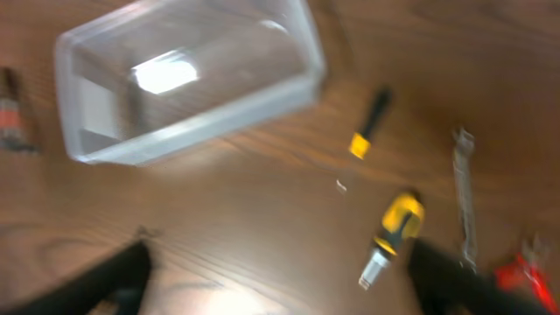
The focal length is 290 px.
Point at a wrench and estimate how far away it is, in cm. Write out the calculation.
Position in the image: (464, 151)
Edge pixels: (463, 128), (467, 261)
Apparent span = sqrt((467 - 463)**2 + (261 - 128)**2) = 133 px
Actual span ~ 15.9 cm
Depth = focal length * actual span / apparent span = 290 * 15.9 / 133 = 34.7 cm
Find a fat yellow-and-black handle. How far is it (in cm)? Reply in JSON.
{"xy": [403, 218], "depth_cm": 32.3}
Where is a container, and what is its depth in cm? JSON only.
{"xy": [181, 69], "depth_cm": 45.3}
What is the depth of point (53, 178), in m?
0.457
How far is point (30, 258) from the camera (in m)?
0.434
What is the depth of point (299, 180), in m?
0.382
